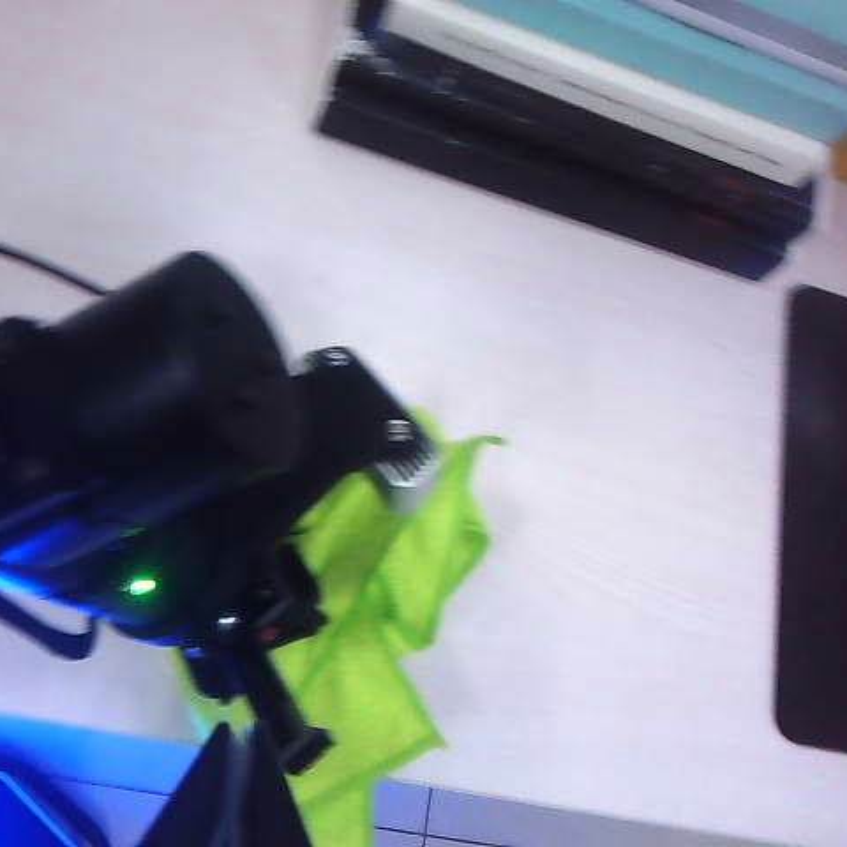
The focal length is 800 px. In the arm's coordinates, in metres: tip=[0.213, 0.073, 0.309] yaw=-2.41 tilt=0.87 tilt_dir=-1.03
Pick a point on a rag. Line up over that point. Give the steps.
Rag: at (401, 563)
Going straight down, the gripper lands at: (159, 683)
Error right in the picture ≈ 0.103 m
Error up in the picture ≈ 0.053 m
Picture right, in the arm's axes = (cos(yaw), sin(yaw)) = (cos(-2.41), sin(-2.41)) = (-0.744, -0.668)
Picture up, in the arm's axes = (-sin(yaw), cos(yaw)) = (0.668, -0.744)
Move = error right × picture right + error up × picture up = 0.103 × (-0.744, -0.668) + 0.053 × (0.668, -0.744) = (-0.041, -0.108) m
Goal = tip + move = (0.213, 0.073) + (-0.041, -0.108) = (0.172, -0.035) m
Length of the move = √((-0.041)² + (-0.108)²) = 0.116 m
Lined up to begin with (within 0.02 m)? 0.116 ≥ 0.02, so no
